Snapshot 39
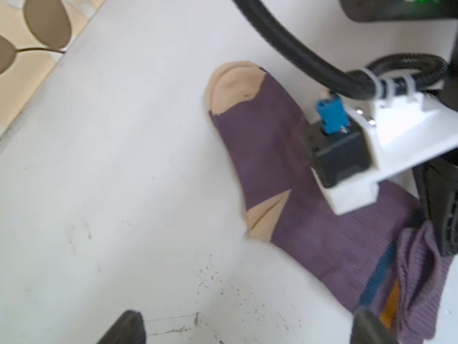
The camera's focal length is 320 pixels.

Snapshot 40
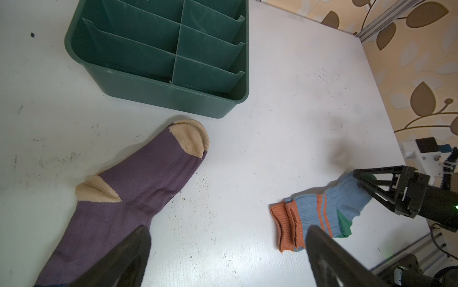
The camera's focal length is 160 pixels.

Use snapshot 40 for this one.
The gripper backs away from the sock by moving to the right.
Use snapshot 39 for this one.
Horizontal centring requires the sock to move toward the left.
